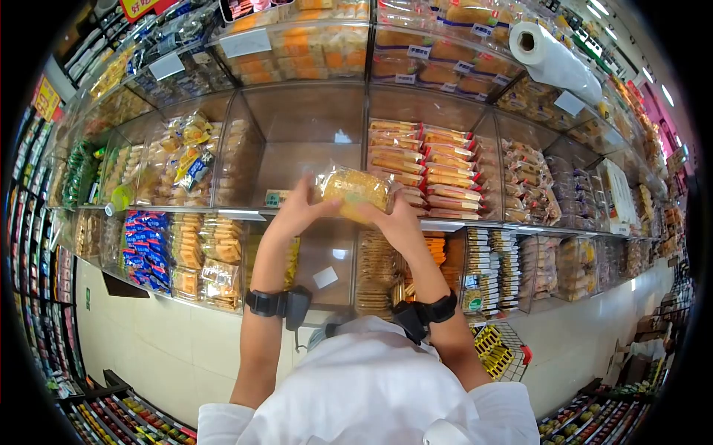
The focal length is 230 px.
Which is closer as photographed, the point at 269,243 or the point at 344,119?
the point at 269,243

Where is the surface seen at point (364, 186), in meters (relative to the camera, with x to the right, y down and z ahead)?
(0.013, -0.059, 0.327)

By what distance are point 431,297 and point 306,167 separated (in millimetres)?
449

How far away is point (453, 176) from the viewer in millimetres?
496

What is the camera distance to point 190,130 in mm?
456

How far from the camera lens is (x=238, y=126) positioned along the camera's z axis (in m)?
0.504

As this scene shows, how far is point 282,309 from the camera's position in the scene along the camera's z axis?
1.035 feet

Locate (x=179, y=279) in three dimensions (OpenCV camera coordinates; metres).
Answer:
(-0.550, 0.163, 0.546)

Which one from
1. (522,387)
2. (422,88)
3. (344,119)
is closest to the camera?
(522,387)

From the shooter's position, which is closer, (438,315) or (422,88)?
(438,315)

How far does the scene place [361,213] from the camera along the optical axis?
0.327 meters

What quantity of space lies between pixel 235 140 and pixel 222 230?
24.3 centimetres

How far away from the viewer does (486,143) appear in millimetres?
517

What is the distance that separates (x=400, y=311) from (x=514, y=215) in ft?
1.213

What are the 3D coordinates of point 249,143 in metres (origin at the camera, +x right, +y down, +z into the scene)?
(-0.287, -0.229, 0.548)

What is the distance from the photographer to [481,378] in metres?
0.266

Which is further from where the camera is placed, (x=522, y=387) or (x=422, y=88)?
(x=422, y=88)

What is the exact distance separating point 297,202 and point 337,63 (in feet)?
0.988

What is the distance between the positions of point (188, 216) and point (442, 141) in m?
0.740

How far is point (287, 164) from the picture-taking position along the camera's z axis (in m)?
0.598

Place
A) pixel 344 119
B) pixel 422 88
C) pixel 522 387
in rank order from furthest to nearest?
pixel 344 119, pixel 422 88, pixel 522 387

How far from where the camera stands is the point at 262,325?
287mm

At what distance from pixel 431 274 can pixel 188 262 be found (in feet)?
2.135
